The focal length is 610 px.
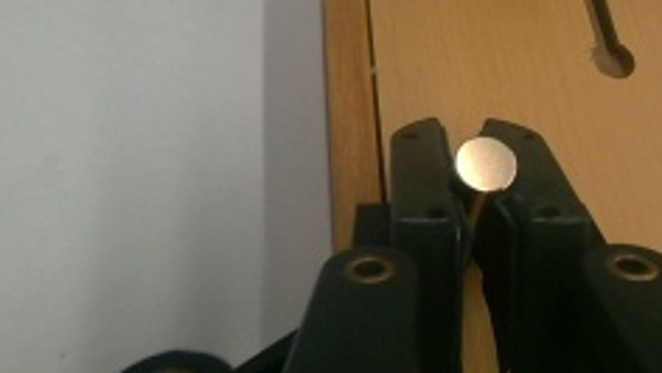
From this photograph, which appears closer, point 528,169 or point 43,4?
point 528,169

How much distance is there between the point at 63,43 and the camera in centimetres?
12.4

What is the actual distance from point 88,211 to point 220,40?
0.047 metres

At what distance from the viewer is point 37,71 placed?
121mm

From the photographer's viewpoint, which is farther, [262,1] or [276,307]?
[262,1]

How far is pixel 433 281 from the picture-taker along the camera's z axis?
0.073 m

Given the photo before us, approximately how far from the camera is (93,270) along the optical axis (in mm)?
113

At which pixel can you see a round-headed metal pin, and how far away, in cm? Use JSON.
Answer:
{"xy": [486, 164], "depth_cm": 8.2}

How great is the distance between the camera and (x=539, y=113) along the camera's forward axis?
0.354ft

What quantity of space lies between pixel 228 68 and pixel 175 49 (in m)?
0.012

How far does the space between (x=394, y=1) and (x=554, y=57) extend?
34 millimetres

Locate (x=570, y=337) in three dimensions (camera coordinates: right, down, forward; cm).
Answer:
(2.8, 1.8, 6.9)

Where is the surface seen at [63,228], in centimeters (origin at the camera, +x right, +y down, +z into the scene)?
(-4.6, 0.7, 11.3)

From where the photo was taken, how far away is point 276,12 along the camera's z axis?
146mm

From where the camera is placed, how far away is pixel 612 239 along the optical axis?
0.314 ft

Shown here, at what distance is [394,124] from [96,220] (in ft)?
0.183

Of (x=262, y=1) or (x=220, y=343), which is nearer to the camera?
(x=220, y=343)

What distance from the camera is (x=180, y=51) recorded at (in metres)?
0.133
